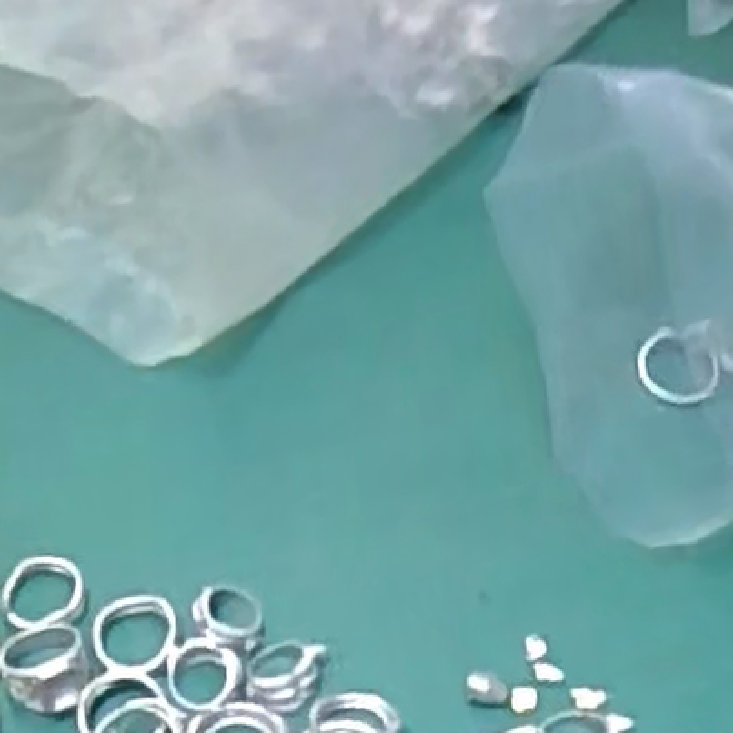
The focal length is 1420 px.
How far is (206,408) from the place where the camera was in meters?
0.402

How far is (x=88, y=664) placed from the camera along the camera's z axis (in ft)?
1.116

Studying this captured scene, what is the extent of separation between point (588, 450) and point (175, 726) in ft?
0.440

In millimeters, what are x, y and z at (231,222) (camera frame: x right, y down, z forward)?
(-42, -45, 442)

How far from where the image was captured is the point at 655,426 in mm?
393

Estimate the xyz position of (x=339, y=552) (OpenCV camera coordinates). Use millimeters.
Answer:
(-7, 48, 367)

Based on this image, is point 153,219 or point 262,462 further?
point 153,219

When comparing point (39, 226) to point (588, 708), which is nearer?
point (588, 708)

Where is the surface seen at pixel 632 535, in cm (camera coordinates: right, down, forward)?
(6.8, 4.4, 36.9)

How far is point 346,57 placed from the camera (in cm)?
46.8

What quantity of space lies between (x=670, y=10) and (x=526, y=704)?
0.303 meters

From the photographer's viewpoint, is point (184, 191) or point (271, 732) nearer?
point (271, 732)

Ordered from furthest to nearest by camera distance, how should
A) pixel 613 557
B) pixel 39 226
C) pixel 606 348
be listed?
1. pixel 39 226
2. pixel 606 348
3. pixel 613 557

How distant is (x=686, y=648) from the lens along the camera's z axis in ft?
1.141

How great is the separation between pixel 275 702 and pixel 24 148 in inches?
8.83

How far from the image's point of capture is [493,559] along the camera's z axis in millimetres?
367

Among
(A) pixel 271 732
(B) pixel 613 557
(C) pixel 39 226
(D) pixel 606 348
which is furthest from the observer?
(C) pixel 39 226

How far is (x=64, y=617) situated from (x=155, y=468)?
0.177 feet

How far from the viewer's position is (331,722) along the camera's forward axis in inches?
12.99

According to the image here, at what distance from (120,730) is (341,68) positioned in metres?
0.235

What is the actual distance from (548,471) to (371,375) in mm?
59

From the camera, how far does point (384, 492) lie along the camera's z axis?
0.379m

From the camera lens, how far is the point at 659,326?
1.350 ft
